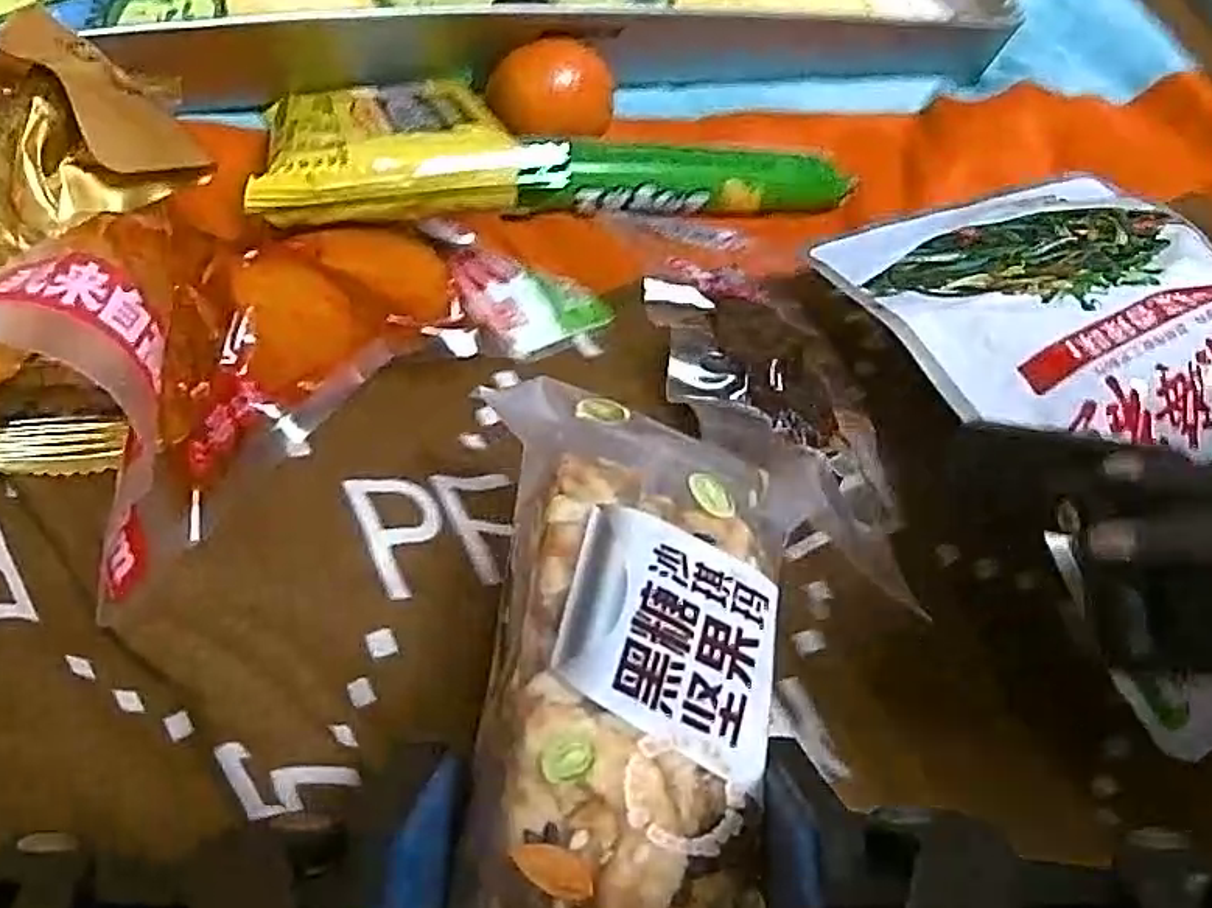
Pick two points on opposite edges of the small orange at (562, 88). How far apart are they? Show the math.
True size: about 3.3 cm
Endpoints: (487, 88), (615, 88)
Size in pixels = 615 - 487 = 128 px
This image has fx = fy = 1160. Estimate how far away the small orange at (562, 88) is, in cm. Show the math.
Distance = focal length * true size / size in pixels = 1160 * 3.3 / 128 = 29.9 cm
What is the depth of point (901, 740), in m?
0.212
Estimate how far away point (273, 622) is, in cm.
18.2
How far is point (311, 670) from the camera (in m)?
0.180
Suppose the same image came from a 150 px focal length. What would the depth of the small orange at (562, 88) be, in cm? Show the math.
Distance = focal length * true size / size in pixels = 150 * 3.3 / 128 = 3.9 cm
